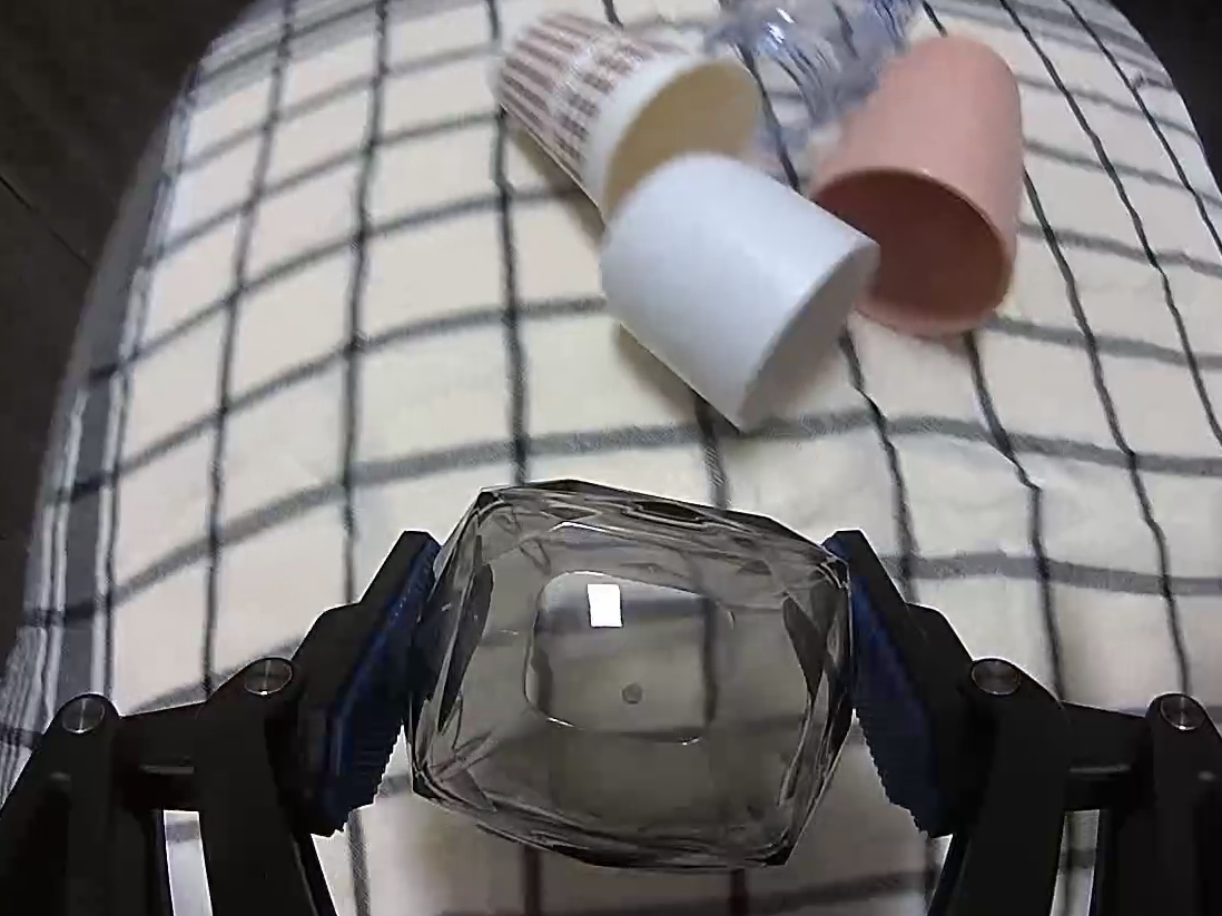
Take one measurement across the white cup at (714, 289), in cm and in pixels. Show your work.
Actual size ≈ 6.1 cm
Edge pixels: (656, 356), (797, 194)
Apparent size = √((797 - 656)² + (356 - 194)²) = 215 px
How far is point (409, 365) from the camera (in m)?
0.232
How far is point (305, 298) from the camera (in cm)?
24.7
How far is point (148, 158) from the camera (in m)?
0.863
